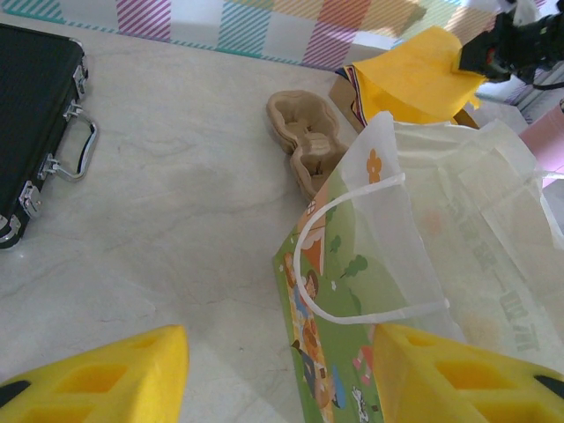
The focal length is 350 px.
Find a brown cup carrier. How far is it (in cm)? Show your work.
Pixel: (304, 121)
Opposite edges: (284, 150), (338, 126)
Span in the image = √((338 − 284)² + (150 − 126)²) = 59 px
Physical span ≈ 9.3 cm
Distance = focal length × physical span / span in the image = 350 × 9.3 / 59 = 55.2 cm
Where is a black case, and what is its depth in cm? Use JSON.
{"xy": [44, 70], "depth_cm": 42.6}
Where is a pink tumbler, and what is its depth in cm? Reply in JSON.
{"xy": [543, 137], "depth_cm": 58.0}
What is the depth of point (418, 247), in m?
0.19
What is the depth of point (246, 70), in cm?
63.8
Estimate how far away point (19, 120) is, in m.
0.38
